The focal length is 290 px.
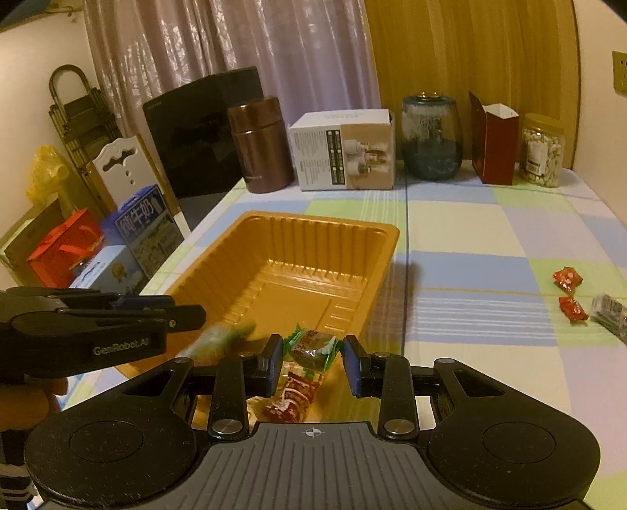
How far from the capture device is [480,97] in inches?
18.65

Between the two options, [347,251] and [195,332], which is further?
[347,251]

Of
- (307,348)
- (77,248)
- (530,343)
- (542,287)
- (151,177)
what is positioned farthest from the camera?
(151,177)

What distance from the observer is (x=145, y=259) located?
80.9 centimetres

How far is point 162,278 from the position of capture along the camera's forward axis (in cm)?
43.3

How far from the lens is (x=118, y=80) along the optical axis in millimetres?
1371

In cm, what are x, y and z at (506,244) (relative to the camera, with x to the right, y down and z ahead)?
(27.7, -3.9, 35.0)

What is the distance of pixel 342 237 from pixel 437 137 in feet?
0.995

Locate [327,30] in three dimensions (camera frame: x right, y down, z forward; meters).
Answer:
(0.073, -1.141, 1.035)

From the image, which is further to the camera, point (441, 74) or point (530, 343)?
point (441, 74)

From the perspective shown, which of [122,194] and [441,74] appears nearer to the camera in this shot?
[441,74]

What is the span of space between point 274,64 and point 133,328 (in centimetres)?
154.8

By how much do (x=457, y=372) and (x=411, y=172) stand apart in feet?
1.793

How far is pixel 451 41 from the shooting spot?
41.2 cm

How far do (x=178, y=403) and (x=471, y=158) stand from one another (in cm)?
71.5

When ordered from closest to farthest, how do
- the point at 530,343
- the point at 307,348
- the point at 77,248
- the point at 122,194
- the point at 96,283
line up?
the point at 307,348, the point at 530,343, the point at 96,283, the point at 77,248, the point at 122,194

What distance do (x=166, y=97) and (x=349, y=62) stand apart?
2.939ft

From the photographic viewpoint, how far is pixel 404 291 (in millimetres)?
328

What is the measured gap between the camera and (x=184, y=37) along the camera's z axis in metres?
1.131

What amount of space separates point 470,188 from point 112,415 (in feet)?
1.925

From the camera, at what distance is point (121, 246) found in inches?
28.82

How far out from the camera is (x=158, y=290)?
410 mm

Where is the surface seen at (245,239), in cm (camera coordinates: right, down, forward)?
(-8.9, -4.4, 38.5)
